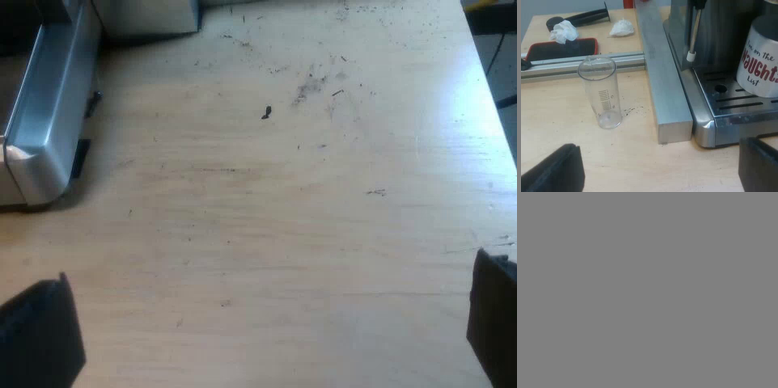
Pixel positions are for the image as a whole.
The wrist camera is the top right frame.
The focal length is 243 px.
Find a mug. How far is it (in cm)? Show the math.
Location: (759, 68)
Edge pixels: (757, 18), (757, 95)
Span in pixels = 95 - 18 = 77 px
True span ≈ 11.0 cm
Distance from the camera = focal length × true span / span in pixels = 243 × 11.0 / 77 = 34.7 cm
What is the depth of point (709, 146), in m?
0.36
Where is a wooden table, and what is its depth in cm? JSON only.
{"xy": [557, 120], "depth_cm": 41.2}
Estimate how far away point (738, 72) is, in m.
0.38
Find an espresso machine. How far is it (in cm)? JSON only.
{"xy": [710, 48], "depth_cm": 39.1}
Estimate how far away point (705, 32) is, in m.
0.37
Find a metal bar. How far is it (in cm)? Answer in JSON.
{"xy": [661, 80], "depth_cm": 40.6}
